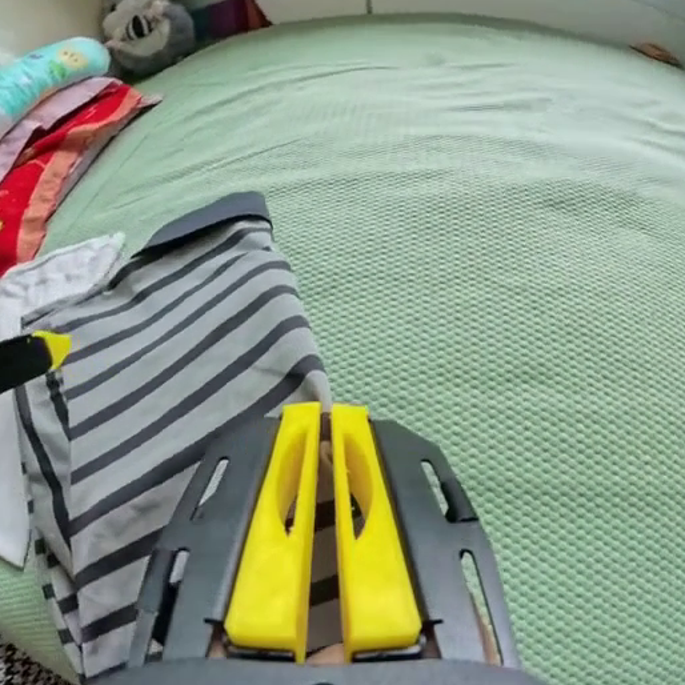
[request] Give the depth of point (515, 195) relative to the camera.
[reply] 34.3 centimetres.
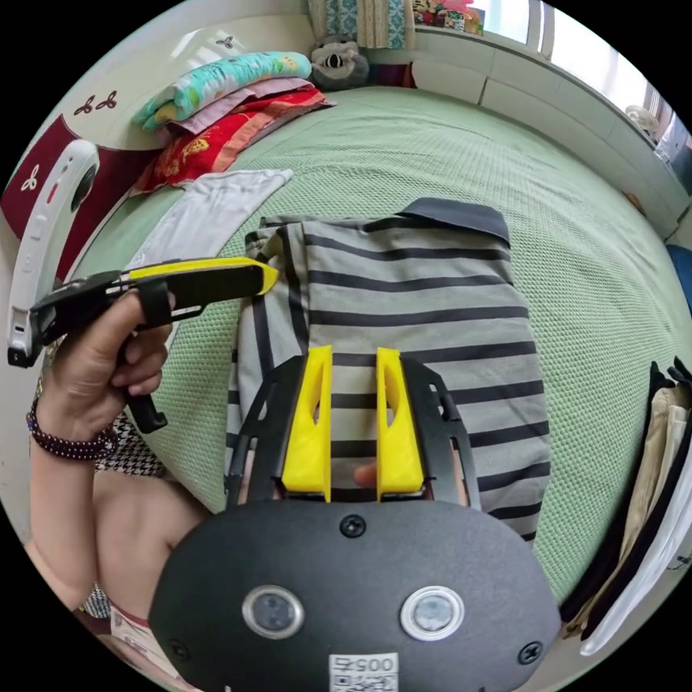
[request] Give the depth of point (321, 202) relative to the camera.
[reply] 26.3 centimetres.
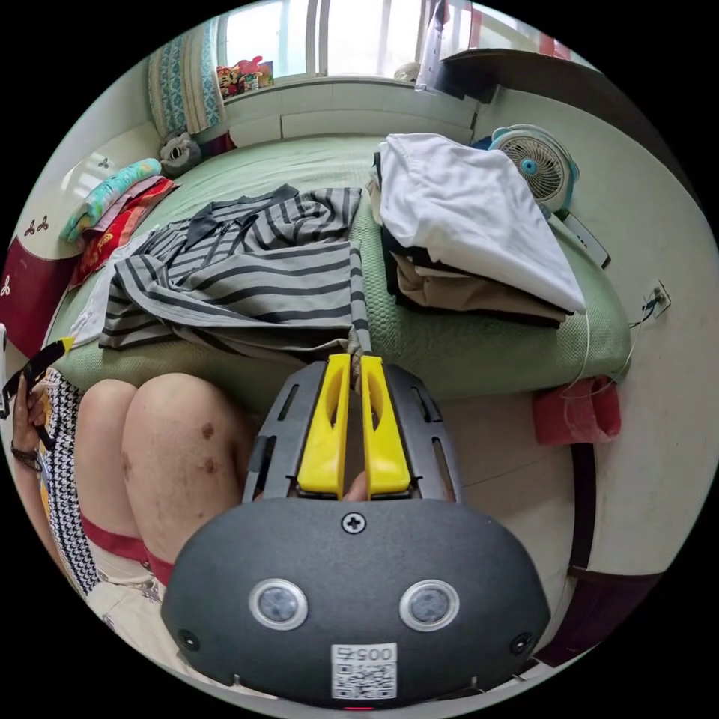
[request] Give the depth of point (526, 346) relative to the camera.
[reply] 25.3 centimetres.
